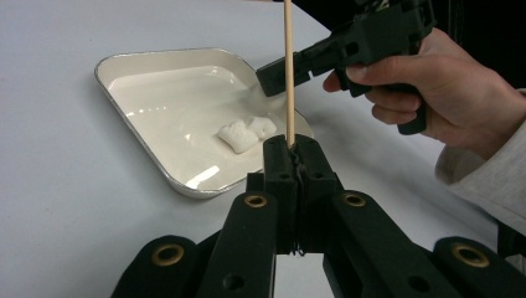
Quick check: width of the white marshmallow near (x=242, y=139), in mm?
18 mm

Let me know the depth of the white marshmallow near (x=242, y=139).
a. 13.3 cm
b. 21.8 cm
b

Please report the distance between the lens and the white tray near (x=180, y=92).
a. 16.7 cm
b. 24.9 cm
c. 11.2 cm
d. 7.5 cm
b

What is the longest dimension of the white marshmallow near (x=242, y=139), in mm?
27 mm

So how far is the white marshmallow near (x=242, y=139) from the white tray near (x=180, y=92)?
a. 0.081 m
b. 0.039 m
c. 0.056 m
a

